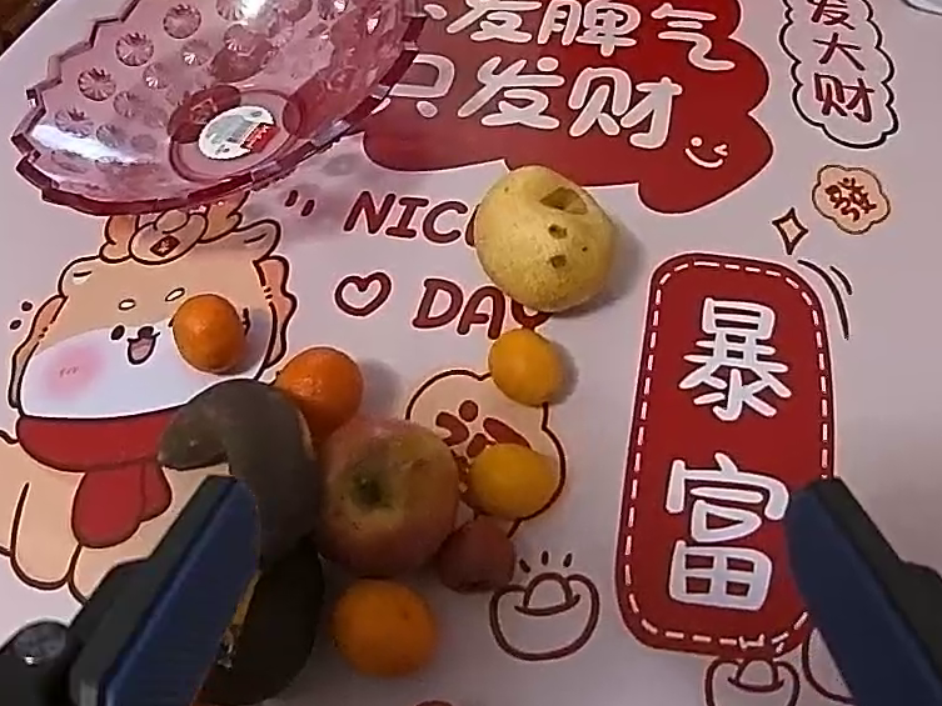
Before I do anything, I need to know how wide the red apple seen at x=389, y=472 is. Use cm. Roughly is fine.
5 cm
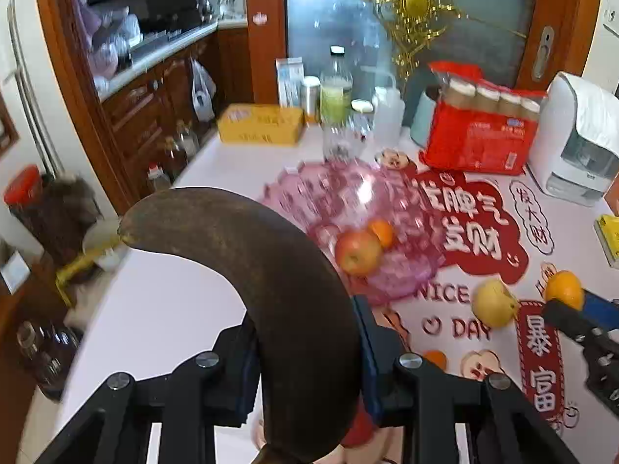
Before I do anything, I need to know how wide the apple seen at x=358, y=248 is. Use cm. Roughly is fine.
6 cm
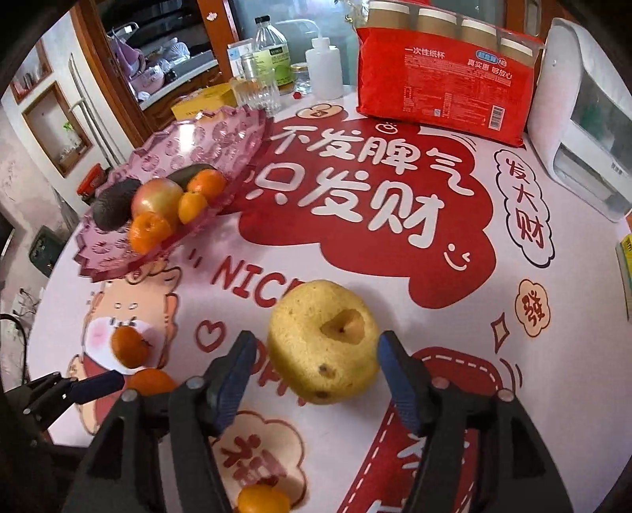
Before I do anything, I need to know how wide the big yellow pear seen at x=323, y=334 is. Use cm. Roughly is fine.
6 cm
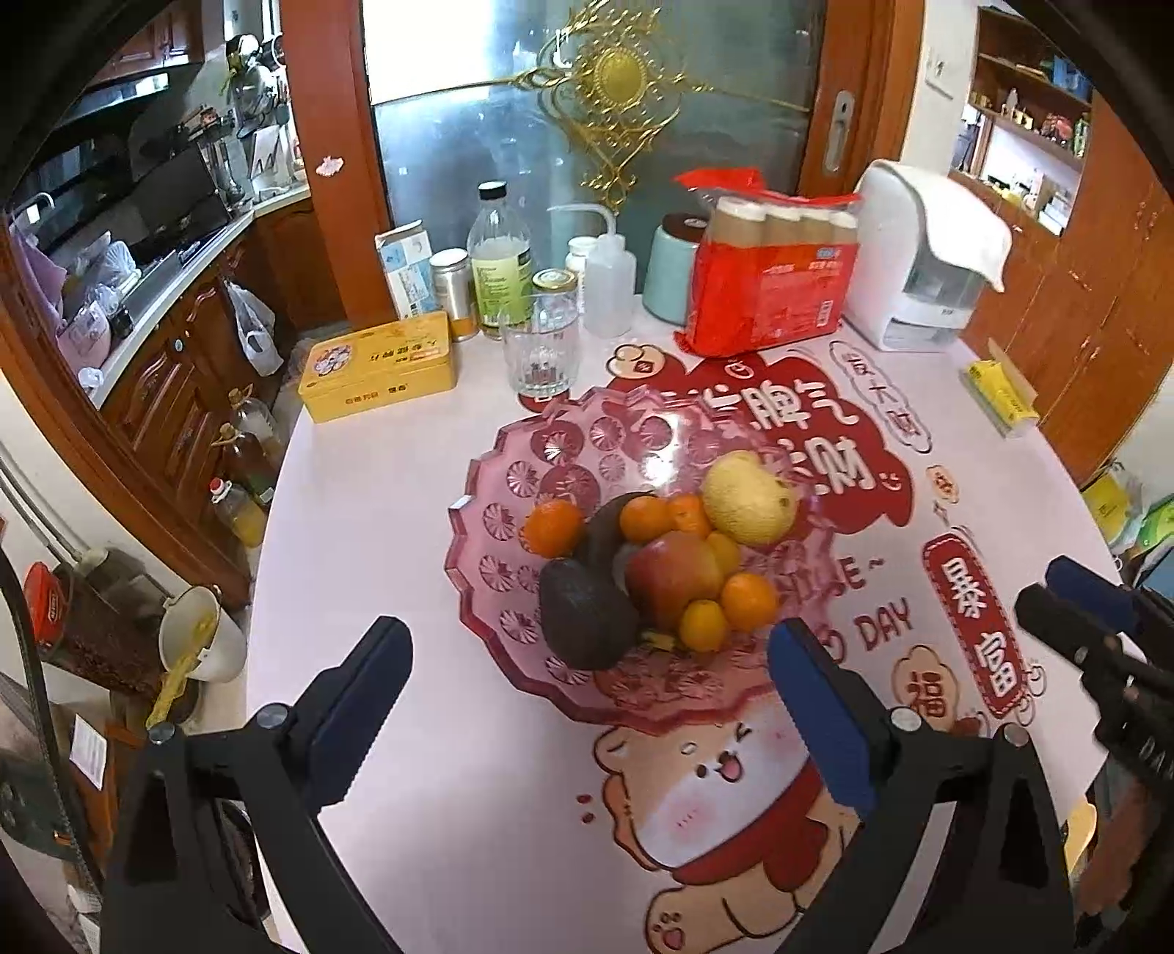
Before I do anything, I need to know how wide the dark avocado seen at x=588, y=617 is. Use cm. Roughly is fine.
6 cm
